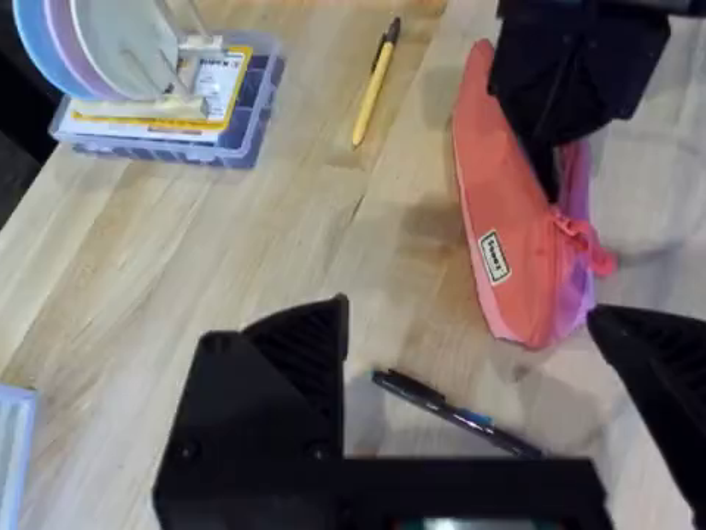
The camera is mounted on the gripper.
What's the camera's distance to the spot at (490, 234)?
A) 3.2 in
B) 15.0 in
C) 7.0 in
Answer:
B) 15.0 in
Which is at less depth: the spot at (562, 145) or the spot at (355, 81)?
A) the spot at (562, 145)
B) the spot at (355, 81)
Answer:
A) the spot at (562, 145)
Which sits closer to the camera, the spot at (642, 43) or the spot at (37, 186), in this frame?
A) the spot at (642, 43)
B) the spot at (37, 186)
Answer:
A) the spot at (642, 43)
The spot at (194, 50) is how far from the camera?
A) 19.3 in
B) 69.1 in
C) 29.5 in
D) 45.2 in
Answer:
A) 19.3 in
Give me the range from the camera to the spot at (692, 22).
A) 7.0 in
B) 11.5 in
C) 19.2 in
Answer:
C) 19.2 in
